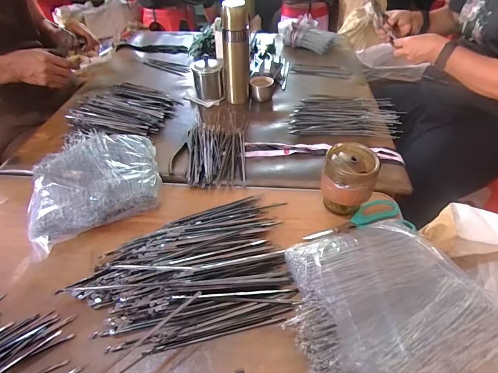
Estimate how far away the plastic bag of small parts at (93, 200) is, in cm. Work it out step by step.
Endpoints: (27, 213), (156, 154)
Actual span ≈ 26.4 cm
Span in the image = √((156 - 27)² + (213 - 154)²) = 142 px
Focal length ≈ 300 px
Distance from the camera = focal length × actual span / span in the image = 300 × 26.4 / 142 = 55.8 cm
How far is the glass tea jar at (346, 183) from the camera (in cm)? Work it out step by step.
Endpoints: (349, 142), (349, 214)
Actual span ≈ 12.5 cm
Span in the image = 214 - 142 = 72 px
Distance from the camera = focal length × actual span / span in the image = 300 × 12.5 / 72 = 52.1 cm
